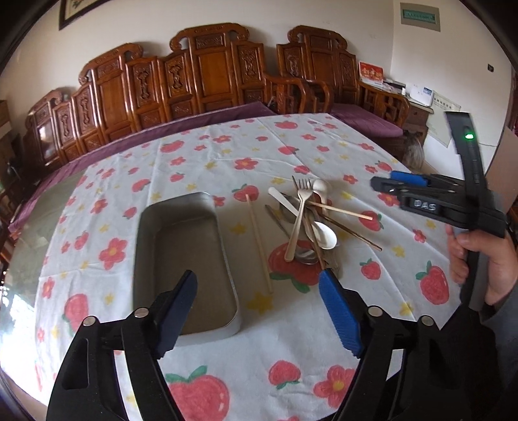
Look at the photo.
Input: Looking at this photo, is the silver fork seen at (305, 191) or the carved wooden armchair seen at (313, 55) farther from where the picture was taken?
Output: The carved wooden armchair
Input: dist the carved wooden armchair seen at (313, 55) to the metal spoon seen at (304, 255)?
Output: 1526mm
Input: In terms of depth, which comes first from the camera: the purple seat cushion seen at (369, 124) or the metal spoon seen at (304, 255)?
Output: The metal spoon
